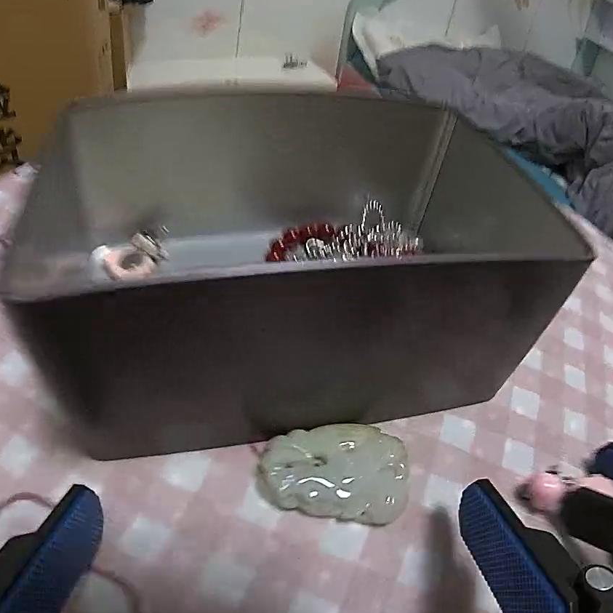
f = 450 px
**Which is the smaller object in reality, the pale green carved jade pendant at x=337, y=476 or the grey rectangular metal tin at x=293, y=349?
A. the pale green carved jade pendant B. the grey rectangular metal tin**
A. the pale green carved jade pendant

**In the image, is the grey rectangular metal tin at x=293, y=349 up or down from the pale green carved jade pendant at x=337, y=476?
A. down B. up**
B. up

